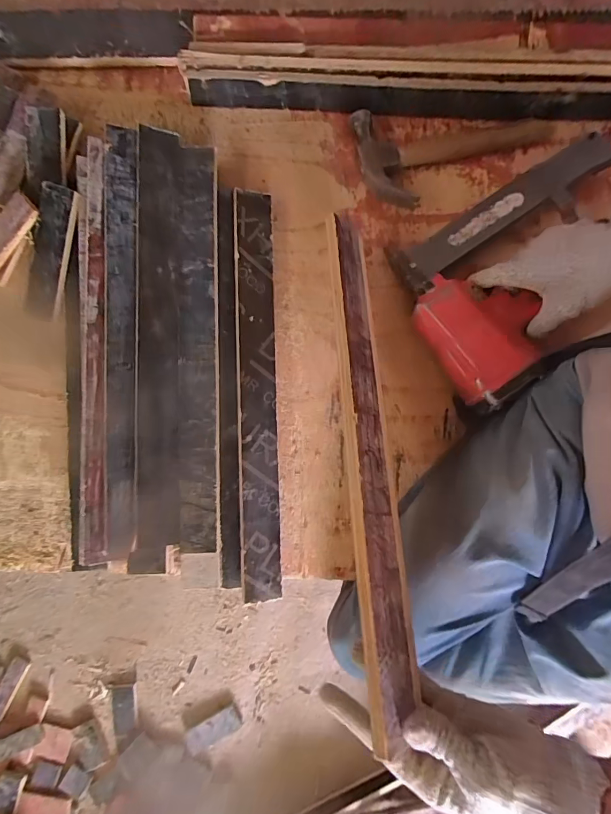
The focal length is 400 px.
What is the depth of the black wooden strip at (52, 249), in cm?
49.8
